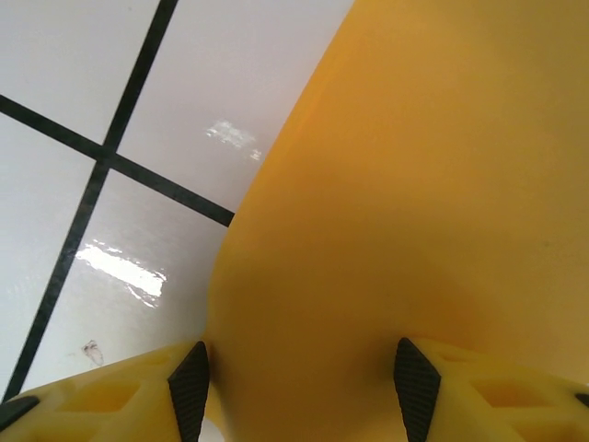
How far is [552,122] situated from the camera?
0.081 m

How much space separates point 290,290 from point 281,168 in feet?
0.098

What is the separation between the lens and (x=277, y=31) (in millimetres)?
82

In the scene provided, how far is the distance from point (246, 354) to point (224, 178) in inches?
1.77

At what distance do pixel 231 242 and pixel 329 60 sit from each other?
0.158 feet

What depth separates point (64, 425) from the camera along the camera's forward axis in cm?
5.8

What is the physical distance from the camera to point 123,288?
94 millimetres

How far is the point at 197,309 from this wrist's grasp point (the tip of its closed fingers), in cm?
3.0

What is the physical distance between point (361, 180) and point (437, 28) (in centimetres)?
3.7

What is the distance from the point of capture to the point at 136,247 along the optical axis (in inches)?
3.62

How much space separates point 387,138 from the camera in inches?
3.27

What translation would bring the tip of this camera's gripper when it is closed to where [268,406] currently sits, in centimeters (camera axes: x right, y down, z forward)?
(-0.9, 1.4, 0.3)

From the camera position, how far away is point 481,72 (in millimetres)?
80

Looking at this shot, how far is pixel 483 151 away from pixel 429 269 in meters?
0.030

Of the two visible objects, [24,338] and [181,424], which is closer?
[181,424]

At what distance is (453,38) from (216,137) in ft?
0.189

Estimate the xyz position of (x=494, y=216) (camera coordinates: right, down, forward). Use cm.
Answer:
(4.7, -0.2, 8.5)

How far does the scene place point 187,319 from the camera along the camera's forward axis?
0.094 m

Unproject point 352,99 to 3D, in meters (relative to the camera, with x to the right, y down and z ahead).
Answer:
(0.013, -0.028, 0.082)

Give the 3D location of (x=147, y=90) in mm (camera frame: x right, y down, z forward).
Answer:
(-35, -32, 85)

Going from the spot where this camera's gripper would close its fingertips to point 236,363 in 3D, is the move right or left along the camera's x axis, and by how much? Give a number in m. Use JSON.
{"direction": "left", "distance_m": 0.017}

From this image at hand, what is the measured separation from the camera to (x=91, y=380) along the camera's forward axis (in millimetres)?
70
